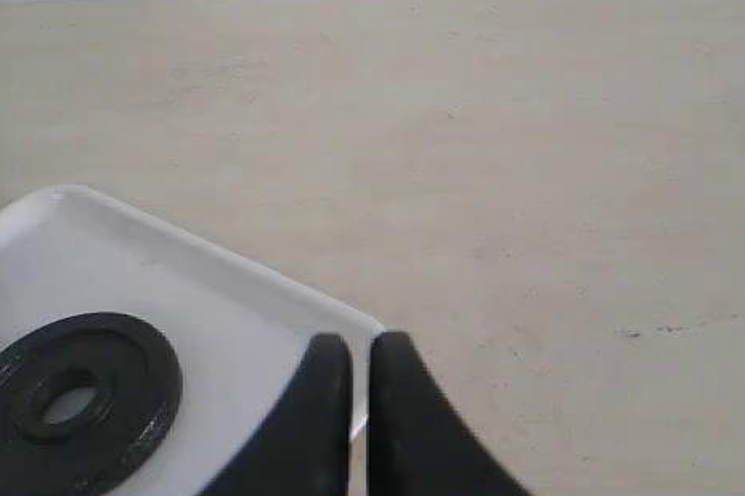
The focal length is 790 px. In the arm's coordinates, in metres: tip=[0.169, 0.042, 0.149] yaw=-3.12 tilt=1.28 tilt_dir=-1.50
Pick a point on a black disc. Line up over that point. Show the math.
Black disc: at (23, 461)
Spot straight below the gripper: below the picture
Gap right in the picture ~ -0.156 m
Gap up in the picture ~ 0.100 m
Picture right, in the arm's axes = (cos(yaw), sin(yaw)) = (cos(-3.12), sin(-3.12)) = (-1.000, -0.022)
Picture up, in the arm's axes = (-sin(yaw), cos(yaw)) = (0.022, -1.000)
Move = gap right * picture right + gap up * picture up = -0.156 * (-1.000, -0.022) + 0.100 * (0.022, -1.000) = (0.158, -0.097) m
Target = tip + move = (0.169, 0.042) + (0.158, -0.097) = (0.327, -0.055) m
Length of the move = sqrt(0.158**2 + (-0.097)**2) = 0.185 m
Lined up to begin with (within 0.02 m)? 0.185 >= 0.02, so no
